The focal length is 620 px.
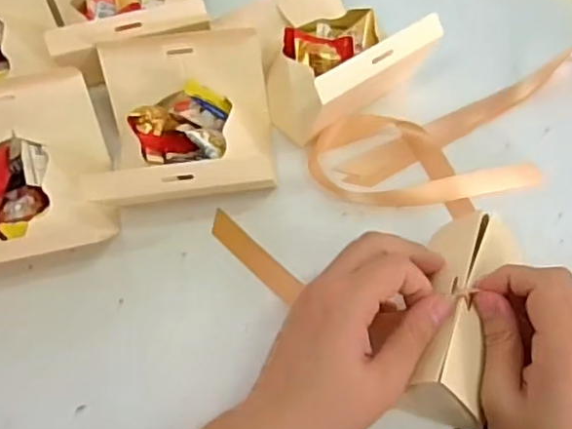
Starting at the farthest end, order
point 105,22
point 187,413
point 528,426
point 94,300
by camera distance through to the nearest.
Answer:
point 105,22 → point 94,300 → point 187,413 → point 528,426

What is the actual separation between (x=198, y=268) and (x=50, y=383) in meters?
0.126

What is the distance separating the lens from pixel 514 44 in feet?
1.893

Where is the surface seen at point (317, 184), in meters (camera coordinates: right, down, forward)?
(0.026, -0.023, 0.506)

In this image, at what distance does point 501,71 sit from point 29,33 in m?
0.412

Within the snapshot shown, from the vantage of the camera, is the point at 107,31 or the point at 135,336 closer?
the point at 135,336

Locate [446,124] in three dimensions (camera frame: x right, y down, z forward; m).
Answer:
(0.138, -0.077, 0.525)

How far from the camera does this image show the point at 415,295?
37.1 cm

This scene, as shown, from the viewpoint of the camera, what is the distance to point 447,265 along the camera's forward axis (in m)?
0.396

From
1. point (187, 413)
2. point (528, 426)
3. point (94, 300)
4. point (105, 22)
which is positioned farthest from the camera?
point (105, 22)

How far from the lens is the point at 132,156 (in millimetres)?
491

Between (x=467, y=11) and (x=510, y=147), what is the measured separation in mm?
170

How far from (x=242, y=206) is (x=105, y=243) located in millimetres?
107

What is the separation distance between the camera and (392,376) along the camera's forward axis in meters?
0.336

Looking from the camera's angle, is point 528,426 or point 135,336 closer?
point 528,426

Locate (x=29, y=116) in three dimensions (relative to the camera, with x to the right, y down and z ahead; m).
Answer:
(-0.198, -0.075, 0.522)

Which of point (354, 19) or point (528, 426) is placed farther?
point (354, 19)

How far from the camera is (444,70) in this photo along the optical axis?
0.572 metres

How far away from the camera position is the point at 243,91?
1.736 feet

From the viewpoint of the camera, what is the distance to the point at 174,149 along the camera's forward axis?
0.502 meters

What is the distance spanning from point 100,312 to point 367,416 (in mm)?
225

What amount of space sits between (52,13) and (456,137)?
387 millimetres

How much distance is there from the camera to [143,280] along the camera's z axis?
0.474 meters
